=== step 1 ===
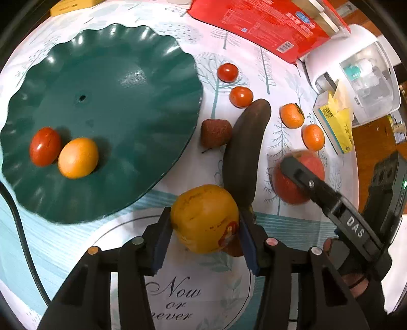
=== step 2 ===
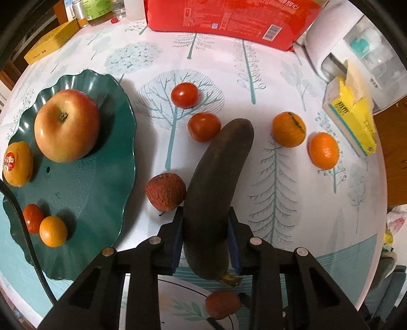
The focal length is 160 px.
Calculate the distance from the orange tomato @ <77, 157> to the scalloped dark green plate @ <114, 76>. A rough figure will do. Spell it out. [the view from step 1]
Ten centimetres.

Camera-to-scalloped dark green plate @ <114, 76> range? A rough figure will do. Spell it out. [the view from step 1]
Thirteen centimetres.

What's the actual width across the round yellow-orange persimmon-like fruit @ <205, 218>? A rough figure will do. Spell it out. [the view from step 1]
Five centimetres.

